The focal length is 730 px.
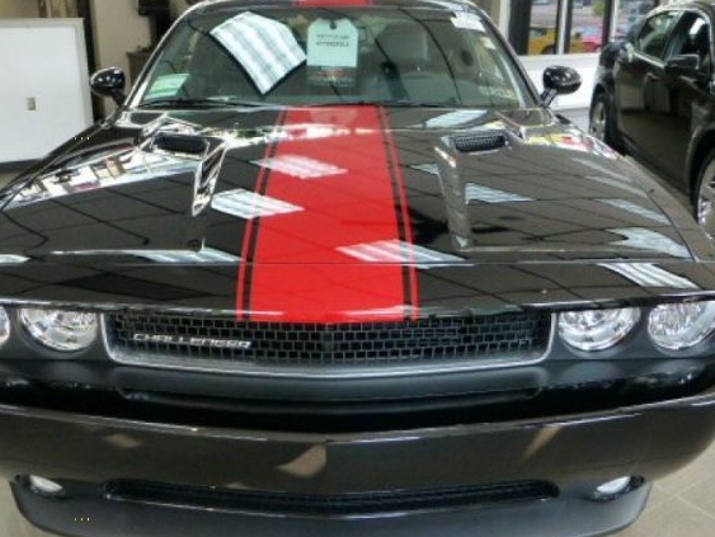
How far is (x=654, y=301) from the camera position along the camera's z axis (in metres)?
1.25

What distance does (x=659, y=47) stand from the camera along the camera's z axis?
15.0 feet

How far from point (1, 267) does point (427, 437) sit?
2.59 feet

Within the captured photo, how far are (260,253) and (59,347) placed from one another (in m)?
0.39

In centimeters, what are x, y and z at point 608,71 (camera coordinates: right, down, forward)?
(180, -141, 531)

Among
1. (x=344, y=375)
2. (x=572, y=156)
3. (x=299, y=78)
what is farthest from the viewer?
(x=299, y=78)

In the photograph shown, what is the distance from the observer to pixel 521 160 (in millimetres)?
1718

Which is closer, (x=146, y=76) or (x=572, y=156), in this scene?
(x=572, y=156)

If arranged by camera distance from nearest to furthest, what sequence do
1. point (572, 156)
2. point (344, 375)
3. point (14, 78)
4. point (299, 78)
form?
point (344, 375) → point (572, 156) → point (299, 78) → point (14, 78)

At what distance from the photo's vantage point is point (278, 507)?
1.29 metres

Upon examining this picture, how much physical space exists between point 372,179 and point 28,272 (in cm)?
69

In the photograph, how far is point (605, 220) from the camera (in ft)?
4.68

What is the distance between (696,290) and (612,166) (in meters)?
0.56

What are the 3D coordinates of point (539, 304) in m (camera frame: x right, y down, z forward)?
(0.29, 0.06, 1.20)

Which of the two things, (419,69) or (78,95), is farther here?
(78,95)

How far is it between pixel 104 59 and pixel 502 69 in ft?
25.1

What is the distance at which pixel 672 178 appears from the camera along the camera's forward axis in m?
4.25

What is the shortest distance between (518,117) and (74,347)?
1399 millimetres

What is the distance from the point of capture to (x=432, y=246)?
1.27m

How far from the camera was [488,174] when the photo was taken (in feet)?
5.28

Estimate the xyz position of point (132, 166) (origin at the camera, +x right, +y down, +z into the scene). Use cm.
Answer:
(-52, -23, 167)

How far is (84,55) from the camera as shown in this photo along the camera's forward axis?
6.34 m
